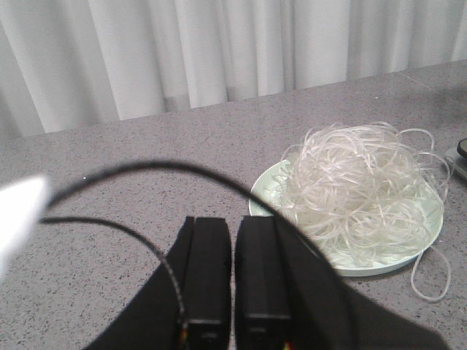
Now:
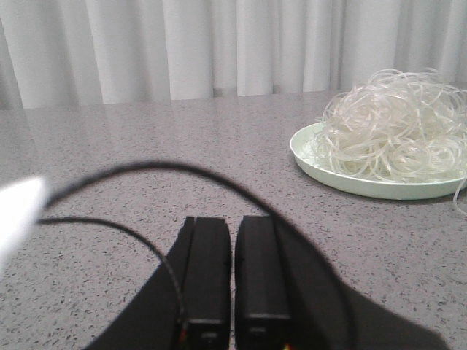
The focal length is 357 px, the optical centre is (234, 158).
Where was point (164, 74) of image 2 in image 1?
[108, 88]
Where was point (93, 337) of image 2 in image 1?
out of view
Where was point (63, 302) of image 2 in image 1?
out of view
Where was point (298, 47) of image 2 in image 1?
[249, 49]
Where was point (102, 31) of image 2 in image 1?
[29, 54]
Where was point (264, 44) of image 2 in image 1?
[213, 50]
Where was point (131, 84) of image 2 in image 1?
[73, 105]
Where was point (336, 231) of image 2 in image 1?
hidden
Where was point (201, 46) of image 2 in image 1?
[145, 58]
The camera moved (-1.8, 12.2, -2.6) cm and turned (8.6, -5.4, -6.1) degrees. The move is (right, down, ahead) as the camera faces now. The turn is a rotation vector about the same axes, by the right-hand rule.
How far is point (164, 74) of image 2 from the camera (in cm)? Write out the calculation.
Same point in image 1: (108, 88)
Lens distortion: small
Corrected for the turn = (108, 88) rotated by (-8.6, 5.4, 6.1) degrees = (152, 133)
Disparity in y = 133 − 74 = 59 px
Pixels from centre = 133 − 158 = -25 px
Depth = (focal length × move down − pixels from centre × move ahead) ÷ disparity = (357 × 12.2 − (-25) × (-2.6)) ÷ 59 = (4355.4 − 65) ÷ 59 = 4290.4 ÷ 59 = 72.7 cm
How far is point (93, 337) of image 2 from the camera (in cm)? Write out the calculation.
Same point in image 1: out of view, so can't triangulate
Estimated depth ≈ 19.2 cm
